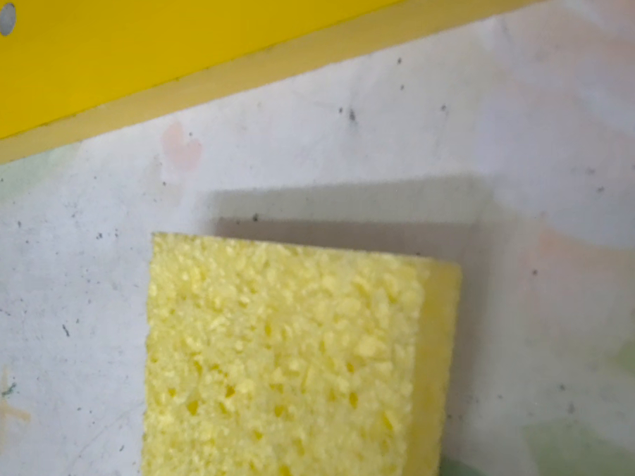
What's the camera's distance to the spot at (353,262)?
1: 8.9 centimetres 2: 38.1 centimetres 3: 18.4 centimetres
1
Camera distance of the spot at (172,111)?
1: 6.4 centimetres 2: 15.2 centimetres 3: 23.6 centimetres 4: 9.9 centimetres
2
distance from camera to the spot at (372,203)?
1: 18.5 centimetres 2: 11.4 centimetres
2
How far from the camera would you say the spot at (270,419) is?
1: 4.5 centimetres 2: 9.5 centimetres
2
